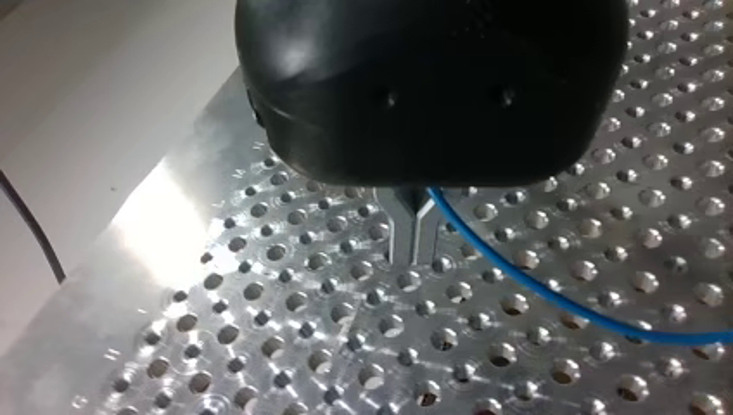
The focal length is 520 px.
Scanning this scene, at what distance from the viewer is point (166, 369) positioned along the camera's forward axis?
0.654 feet

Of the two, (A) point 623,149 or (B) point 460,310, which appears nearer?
(B) point 460,310

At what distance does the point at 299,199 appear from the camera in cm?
24.3

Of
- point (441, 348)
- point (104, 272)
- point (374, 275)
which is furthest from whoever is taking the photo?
point (104, 272)

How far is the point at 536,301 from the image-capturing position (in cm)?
18.8

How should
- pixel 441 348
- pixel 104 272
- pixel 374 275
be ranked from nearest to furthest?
pixel 441 348, pixel 374 275, pixel 104 272

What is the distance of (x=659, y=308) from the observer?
177mm

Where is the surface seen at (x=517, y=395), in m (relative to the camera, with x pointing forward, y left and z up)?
(0.170, -0.047, -0.057)

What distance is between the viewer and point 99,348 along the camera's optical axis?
0.211 metres

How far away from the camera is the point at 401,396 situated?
176mm

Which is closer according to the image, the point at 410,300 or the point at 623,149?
the point at 410,300

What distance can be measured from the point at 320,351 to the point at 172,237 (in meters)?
0.097

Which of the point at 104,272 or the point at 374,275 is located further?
the point at 104,272

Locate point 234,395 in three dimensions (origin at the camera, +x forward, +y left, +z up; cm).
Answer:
(18.8, 4.9, -6.3)

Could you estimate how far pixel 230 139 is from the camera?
280 mm

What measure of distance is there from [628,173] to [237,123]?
0.639 feet

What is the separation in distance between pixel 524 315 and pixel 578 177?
69mm

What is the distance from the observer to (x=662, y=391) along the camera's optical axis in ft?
0.534

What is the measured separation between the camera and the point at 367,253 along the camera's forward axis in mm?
216

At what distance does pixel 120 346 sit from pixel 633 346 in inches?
7.45

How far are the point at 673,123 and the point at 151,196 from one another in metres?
0.244

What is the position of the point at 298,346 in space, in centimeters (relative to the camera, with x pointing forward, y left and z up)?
(19.5, 2.7, -4.7)

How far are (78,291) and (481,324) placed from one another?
0.570 ft
